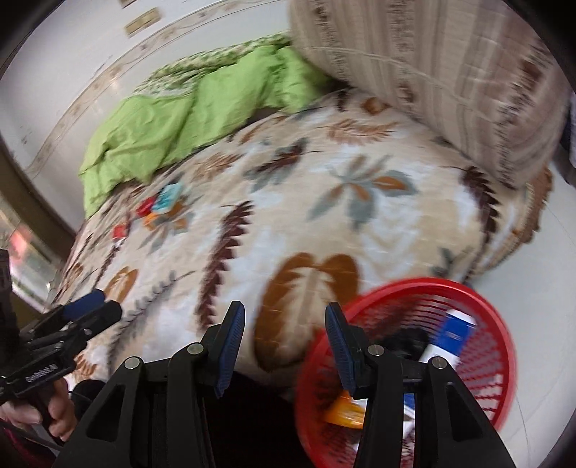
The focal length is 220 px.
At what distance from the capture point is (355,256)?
23.2 cm

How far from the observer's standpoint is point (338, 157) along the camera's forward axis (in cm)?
35.1

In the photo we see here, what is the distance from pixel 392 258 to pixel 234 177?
33.5 centimetres

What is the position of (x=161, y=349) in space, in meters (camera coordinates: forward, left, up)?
(0.240, 0.163, -0.134)

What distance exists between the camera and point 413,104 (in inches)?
12.28

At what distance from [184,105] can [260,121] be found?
270 mm

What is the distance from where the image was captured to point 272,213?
1.024ft

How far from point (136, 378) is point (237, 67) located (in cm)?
83.7

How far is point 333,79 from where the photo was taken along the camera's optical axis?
0.577 meters

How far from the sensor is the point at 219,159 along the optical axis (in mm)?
523

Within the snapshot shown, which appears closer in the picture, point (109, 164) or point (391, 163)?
point (391, 163)

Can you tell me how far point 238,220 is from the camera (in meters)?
0.330

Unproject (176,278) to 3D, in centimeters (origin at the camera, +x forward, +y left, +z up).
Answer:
(30.0, 15.9, -4.4)

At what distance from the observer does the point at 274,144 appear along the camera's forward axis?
17.92 inches

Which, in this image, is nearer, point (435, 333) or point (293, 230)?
point (435, 333)

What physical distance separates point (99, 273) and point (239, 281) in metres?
0.437

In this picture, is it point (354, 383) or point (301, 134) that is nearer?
point (354, 383)

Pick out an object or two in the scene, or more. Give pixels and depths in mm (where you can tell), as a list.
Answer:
- red basket (493, 317)
- orange wrapper (344, 411): 160 mm
- blue-and-white box (450, 336): 160 mm
